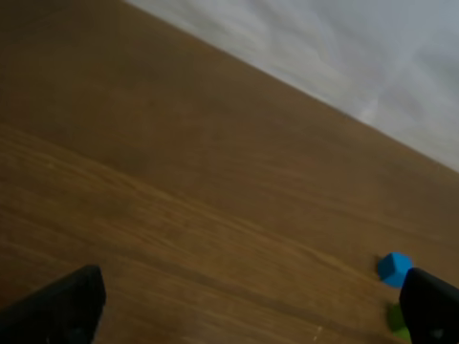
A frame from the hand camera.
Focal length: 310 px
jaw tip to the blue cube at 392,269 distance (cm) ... 30.1
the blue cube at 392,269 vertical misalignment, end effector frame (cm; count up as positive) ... -17.5
